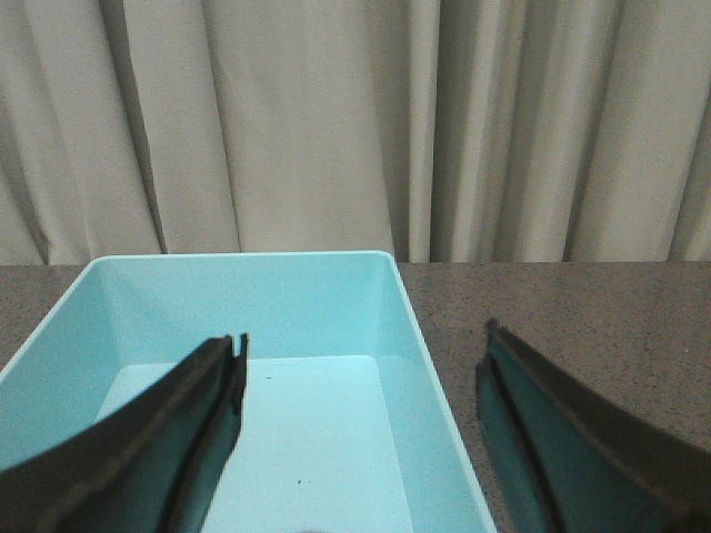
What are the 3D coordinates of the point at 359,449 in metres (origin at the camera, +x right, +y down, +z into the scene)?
(0.002, 0.144, 0.380)

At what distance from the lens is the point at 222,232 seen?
2.040ft

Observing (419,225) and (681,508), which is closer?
(681,508)

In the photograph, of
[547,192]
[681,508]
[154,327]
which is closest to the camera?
[681,508]

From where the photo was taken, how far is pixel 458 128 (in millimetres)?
636

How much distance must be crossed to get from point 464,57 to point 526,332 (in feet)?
0.995

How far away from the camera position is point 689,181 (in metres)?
0.676

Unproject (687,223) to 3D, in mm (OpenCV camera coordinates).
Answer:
(418, -23, 694)

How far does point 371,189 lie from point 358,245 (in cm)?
7.3

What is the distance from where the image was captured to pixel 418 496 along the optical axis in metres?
0.315

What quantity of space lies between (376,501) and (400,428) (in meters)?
0.049

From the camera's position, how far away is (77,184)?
0.583 meters

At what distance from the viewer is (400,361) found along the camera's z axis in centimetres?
37.6

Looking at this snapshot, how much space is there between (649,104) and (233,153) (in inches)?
18.44

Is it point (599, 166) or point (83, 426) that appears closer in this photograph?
point (83, 426)

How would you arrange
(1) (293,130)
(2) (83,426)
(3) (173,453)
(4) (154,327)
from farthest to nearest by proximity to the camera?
(1) (293,130)
(4) (154,327)
(2) (83,426)
(3) (173,453)

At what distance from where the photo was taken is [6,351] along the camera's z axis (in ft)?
1.588

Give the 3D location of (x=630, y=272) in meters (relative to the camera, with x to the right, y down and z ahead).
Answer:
(0.329, 0.037, 0.660)

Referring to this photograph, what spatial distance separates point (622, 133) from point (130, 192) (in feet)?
1.841

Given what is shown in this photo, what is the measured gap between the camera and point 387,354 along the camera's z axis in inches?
16.67

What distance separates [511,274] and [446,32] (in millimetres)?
286

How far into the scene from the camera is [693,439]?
0.405 m

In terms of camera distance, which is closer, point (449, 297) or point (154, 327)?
point (154, 327)
